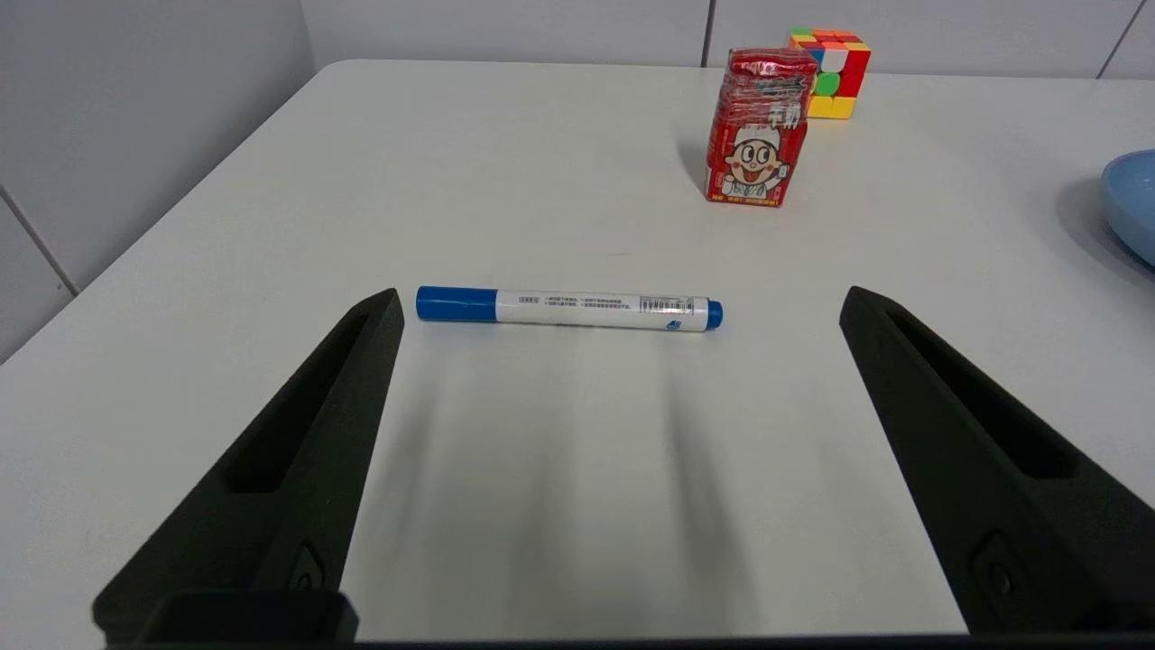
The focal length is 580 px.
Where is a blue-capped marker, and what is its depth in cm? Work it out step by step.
Position in the image: (447, 303)
Endpoints: (416, 301), (721, 315)
Apparent size = √((721 - 416)² + (315 - 301)²) = 305 px
True size ≈ 14.3 cm
Distance = focal length × true size / apparent size = 580 × 14.3 / 305 = 27.2 cm
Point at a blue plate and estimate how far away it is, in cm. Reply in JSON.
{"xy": [1121, 181], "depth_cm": 37.5}
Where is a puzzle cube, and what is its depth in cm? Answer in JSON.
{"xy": [836, 48], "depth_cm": 45.5}
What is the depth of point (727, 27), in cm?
56.8
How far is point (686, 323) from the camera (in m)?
0.27
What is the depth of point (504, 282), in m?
0.31
